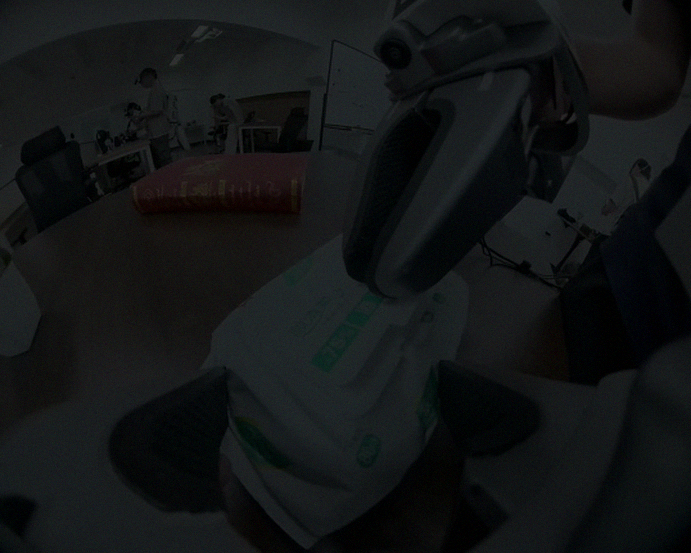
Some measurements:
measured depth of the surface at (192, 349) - 106 millimetres
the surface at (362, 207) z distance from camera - 112 millimetres
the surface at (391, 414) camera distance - 76 millimetres
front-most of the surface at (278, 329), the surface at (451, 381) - the surface at (451, 381)
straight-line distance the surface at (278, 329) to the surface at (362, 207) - 85 millimetres
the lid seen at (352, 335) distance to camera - 94 millimetres
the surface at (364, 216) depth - 111 millimetres
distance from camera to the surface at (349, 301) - 109 millimetres
